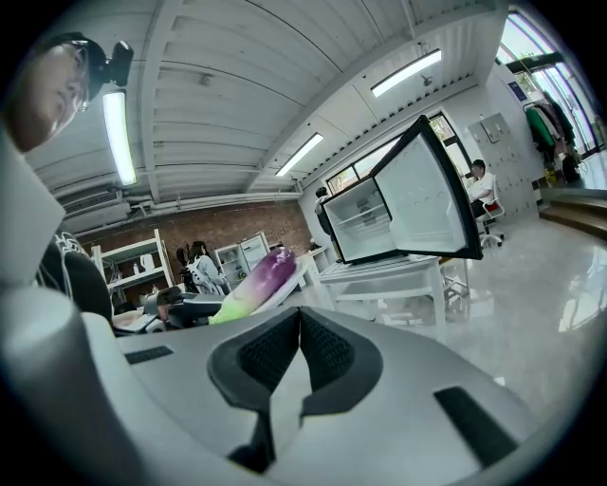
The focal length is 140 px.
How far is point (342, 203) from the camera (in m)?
1.03
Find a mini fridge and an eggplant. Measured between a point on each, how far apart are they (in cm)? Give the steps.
Mini fridge: at (365, 223), depth: about 101.4 cm
Eggplant: at (254, 284), depth: about 17.0 cm
Gap across the image: about 55.7 cm
Depth gap = 101.4 - 17.0 = 84.4 cm
Total distance = sqrt(gap across the image^2 + depth gap^2) = sqrt(55.7^2 + 84.4^2) = 101.1 cm
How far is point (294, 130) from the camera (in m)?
1.93
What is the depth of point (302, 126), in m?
1.88
